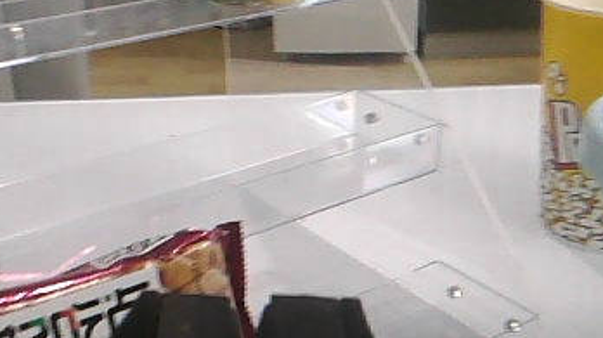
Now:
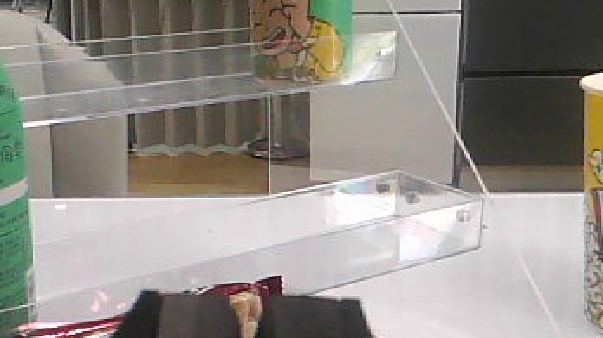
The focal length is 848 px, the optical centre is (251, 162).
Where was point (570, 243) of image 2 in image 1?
[528, 141]
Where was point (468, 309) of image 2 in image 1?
[427, 215]
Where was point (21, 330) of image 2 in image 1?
out of view
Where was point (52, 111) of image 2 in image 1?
out of view
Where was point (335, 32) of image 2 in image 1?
out of view
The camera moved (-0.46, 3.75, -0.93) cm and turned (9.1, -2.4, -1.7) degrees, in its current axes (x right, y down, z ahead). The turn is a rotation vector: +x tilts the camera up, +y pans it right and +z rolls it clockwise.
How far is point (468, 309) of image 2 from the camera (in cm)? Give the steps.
In image 1: (427, 215)
Lens distortion: small
With the camera's turn undone = (427, 215) rotated by (-9.1, 2.4, 1.7) degrees = (465, 360)
Shift in y = 360 - 309 = 51 px
Pixels from centre = 360 - 162 = 198 px
Depth = (focal length × move down - pixels from centre × move ahead) / shift = (848 × 3.75 - 198 × (-0.93)) / 51 = (3180 - (-184.14)) / 51 = 3364.14 / 51 = 66.0 cm
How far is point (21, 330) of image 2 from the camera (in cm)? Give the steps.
In image 1: out of view, so can't triangulate
Estimated depth ≈ 35.8 cm
